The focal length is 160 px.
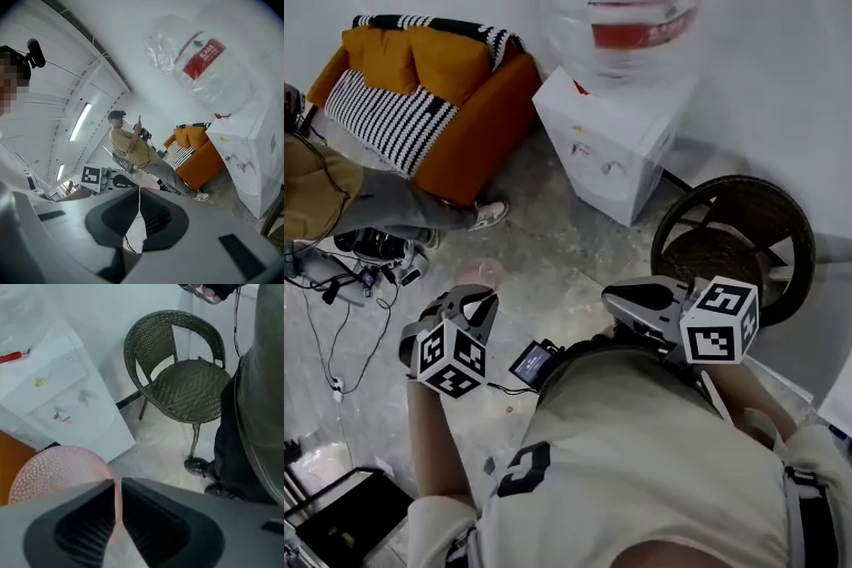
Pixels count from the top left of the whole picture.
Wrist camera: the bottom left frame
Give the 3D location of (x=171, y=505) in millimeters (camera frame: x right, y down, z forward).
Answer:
(16, 40, 80)

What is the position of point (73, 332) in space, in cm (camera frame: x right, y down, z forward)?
(-20.7, -28.4, 40.6)

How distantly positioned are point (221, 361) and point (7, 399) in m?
0.968

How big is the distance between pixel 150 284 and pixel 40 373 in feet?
2.241

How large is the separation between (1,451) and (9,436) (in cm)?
14.5

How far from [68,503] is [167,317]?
2.880 ft

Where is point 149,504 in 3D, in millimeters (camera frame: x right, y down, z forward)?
(5, 43, 86)

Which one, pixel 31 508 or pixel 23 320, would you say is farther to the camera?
pixel 23 320

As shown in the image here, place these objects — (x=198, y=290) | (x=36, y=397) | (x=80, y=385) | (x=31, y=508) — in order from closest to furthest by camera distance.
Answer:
(x=31, y=508) < (x=198, y=290) < (x=36, y=397) < (x=80, y=385)

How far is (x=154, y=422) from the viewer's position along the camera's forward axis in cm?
118.5

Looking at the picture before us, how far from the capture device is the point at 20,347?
1.043ft

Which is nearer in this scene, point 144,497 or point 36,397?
point 144,497

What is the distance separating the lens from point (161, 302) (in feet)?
2.347

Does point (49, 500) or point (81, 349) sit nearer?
point (49, 500)

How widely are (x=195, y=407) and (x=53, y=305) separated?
76.2 centimetres

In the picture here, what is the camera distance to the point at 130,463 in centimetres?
110.6

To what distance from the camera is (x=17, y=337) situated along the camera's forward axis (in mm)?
291

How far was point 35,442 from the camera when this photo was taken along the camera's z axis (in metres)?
0.989

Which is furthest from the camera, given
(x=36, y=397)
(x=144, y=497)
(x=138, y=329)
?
(x=138, y=329)

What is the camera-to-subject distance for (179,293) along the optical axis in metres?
0.730

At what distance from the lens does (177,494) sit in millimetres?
91

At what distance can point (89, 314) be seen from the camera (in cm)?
57.0

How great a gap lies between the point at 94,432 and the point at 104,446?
0.584 feet
